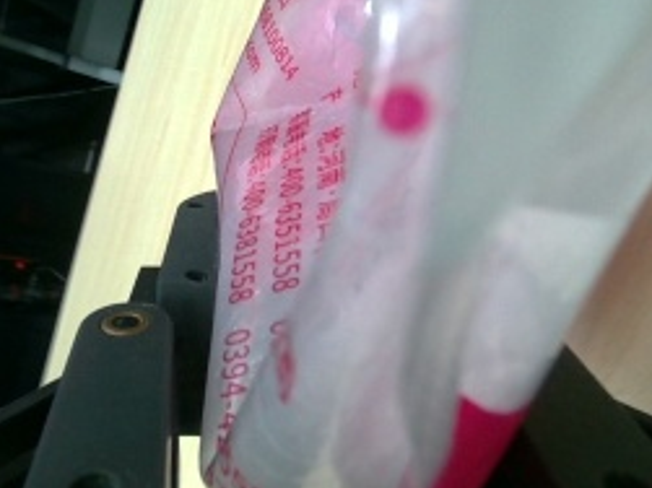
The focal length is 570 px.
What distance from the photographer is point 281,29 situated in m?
0.085

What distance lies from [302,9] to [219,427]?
0.061 m

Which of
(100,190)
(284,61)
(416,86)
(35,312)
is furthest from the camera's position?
(35,312)

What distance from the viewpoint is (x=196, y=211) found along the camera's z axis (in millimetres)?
118

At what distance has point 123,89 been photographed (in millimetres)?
444

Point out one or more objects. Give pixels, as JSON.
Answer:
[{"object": "plastic bag", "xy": [310, 253]}]

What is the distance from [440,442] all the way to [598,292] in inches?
4.52

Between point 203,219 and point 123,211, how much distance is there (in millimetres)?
329

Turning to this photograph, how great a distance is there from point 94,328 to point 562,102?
0.062 m

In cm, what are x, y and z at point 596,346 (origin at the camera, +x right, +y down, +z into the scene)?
(7.0, 2.7, 15.9)

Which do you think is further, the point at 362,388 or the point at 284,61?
the point at 284,61

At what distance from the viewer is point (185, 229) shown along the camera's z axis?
10.7cm

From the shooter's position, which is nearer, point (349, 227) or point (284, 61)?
point (349, 227)

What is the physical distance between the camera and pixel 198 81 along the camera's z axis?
0.345 meters

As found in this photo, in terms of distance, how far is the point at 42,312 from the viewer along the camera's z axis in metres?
1.368

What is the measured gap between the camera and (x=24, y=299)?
1.398 meters

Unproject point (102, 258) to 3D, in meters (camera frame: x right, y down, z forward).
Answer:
(-0.181, 0.012, 0.438)

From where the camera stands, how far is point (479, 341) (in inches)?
2.36
